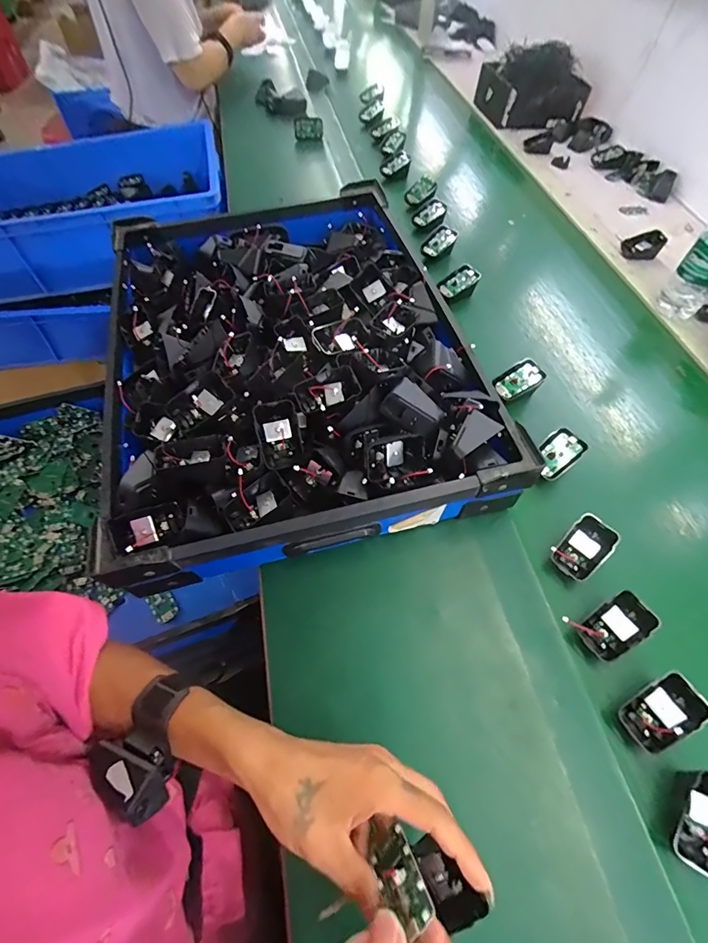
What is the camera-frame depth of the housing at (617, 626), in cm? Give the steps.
Opposite edges: (588, 650), (644, 604)
Physical size across the line of sight ~ 7.2 cm
Apparent size = sqrt((644 - 588)**2 + (650 - 604)**2) = 72 px
Focal length ~ 420 px
Depth = focal length * physical size / apparent size = 420 * 7.2 / 72 = 42.0 cm
